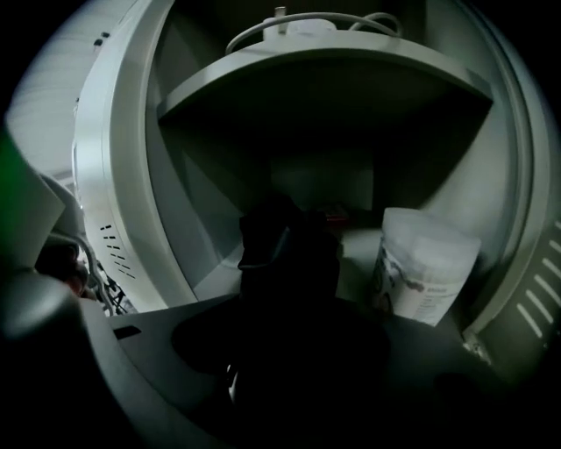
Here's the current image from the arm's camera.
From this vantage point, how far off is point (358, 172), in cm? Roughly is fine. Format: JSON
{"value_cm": 36}

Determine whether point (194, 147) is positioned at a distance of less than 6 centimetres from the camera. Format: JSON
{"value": false}

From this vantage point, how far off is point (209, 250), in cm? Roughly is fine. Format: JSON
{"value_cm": 17}

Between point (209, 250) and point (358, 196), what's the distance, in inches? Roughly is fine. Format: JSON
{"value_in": 17}

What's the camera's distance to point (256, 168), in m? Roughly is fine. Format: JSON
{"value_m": 0.31}

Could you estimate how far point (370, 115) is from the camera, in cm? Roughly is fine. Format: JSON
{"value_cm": 15}

